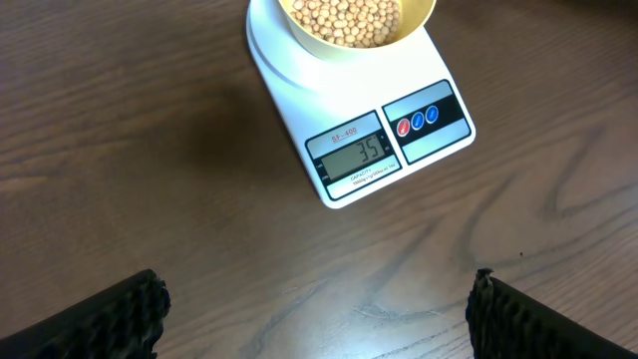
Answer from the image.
Query: What's the horizontal offset of the scale at (298, 81) from the tool tip in this view? (Unit: centimetres) No need to be exact. Say it as you would aloud.
Result: Two centimetres to the left
Query: Which direction along the image's vertical axis must the gripper shift to point at the scale at (298, 81)?
Result: Up
Query: How far forward, along the gripper's axis, is the scale at (298, 81) from the tips of the jaws? (Unit: centimetres) No need to be exact. Say it as you would aloud.
Result: Twenty centimetres
